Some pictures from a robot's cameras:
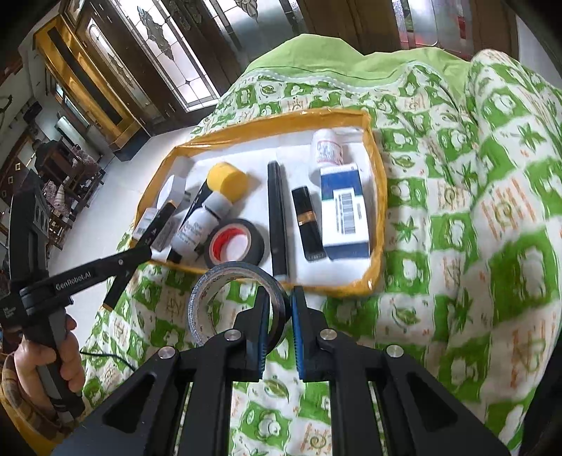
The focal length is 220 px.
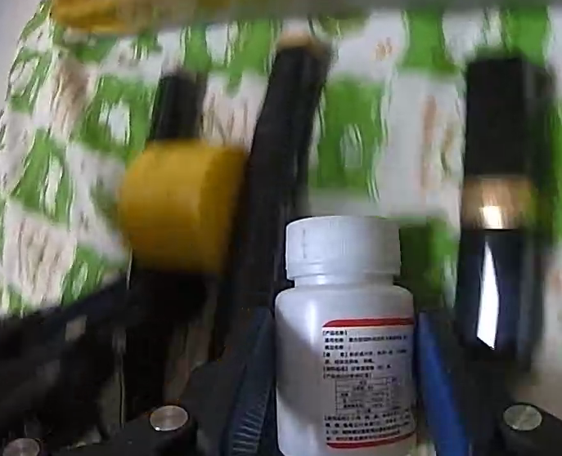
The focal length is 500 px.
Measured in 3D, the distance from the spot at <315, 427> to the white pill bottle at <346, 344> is 2.0cm.
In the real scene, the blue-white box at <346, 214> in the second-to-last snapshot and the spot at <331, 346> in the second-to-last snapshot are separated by 10.8cm, point to point.
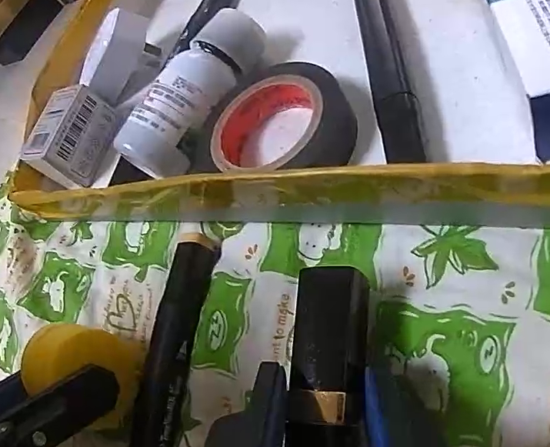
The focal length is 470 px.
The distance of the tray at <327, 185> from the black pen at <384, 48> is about 7.3cm.
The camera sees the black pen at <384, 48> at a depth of 16.6cm.
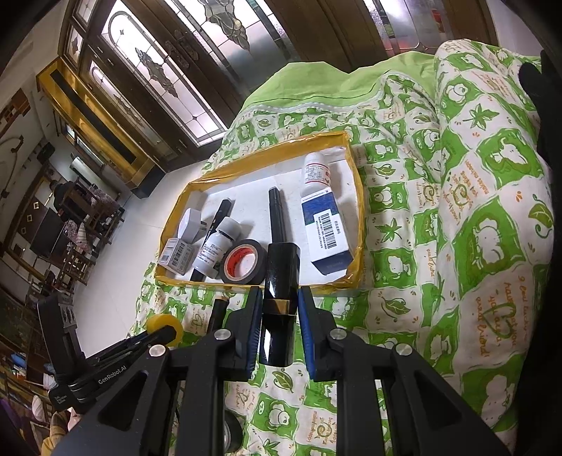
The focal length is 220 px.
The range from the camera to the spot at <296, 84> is 36.5cm.
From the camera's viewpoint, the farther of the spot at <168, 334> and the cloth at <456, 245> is the spot at <168, 334>.
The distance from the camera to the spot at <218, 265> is 26.2cm.
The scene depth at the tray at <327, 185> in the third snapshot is 12.6cm.
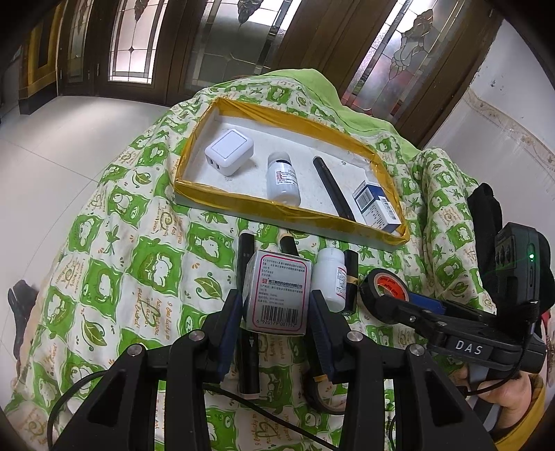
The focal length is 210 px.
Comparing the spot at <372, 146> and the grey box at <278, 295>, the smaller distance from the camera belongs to the grey box at <278, 295>.
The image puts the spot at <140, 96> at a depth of 106.8cm.
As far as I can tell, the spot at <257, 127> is 30.8cm from the camera.
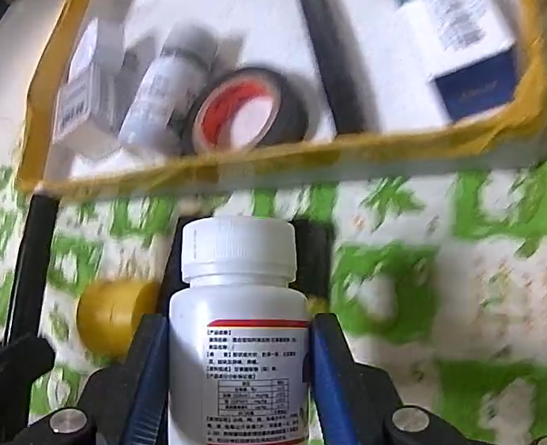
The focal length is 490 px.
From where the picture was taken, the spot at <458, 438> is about 7.2cm away.
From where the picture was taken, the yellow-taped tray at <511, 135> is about 16.3cm away.
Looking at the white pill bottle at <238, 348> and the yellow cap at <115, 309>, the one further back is the yellow cap.
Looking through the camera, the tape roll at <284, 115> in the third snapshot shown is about 19.4cm away.
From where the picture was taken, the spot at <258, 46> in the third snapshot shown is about 20.1cm away.
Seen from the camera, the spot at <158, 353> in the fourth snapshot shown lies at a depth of 6.2cm.
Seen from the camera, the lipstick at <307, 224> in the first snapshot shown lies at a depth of 18.8cm.
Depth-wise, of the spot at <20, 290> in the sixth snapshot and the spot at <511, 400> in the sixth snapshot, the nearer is the spot at <511, 400> in the sixth snapshot.
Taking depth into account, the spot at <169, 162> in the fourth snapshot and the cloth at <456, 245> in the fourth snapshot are 281.7cm apart.
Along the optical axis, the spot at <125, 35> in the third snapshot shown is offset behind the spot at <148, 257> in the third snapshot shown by 3.4cm.
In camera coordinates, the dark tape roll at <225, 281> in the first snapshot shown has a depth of 12.5cm.
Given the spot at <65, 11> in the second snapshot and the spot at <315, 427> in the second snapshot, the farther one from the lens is the spot at <65, 11> in the second snapshot.
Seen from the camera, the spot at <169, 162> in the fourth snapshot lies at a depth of 231.2cm.
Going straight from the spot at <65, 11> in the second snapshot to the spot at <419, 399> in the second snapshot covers 20.1cm.
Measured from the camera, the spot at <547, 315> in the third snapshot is 10.9cm away.
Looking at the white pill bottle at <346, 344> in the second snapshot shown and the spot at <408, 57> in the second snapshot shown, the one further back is the spot at <408, 57> in the second snapshot shown.
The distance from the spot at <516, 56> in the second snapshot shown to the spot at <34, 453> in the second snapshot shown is 13.0cm.
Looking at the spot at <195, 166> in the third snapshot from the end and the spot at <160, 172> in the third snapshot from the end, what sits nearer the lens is the spot at <195, 166> in the third snapshot from the end.
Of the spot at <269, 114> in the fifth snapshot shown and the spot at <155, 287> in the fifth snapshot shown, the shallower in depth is the spot at <155, 287> in the fifth snapshot shown.
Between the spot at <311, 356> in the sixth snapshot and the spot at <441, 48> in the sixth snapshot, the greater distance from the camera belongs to the spot at <441, 48> in the sixth snapshot.
